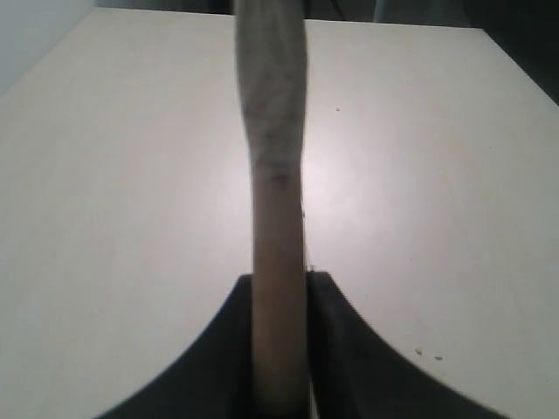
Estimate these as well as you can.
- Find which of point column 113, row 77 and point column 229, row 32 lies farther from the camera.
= point column 229, row 32
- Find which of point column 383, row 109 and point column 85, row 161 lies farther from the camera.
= point column 383, row 109
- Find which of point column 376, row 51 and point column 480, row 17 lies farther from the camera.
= point column 480, row 17
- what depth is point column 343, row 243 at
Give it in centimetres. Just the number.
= 35.0
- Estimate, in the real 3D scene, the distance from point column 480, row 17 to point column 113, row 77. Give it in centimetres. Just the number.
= 64.4
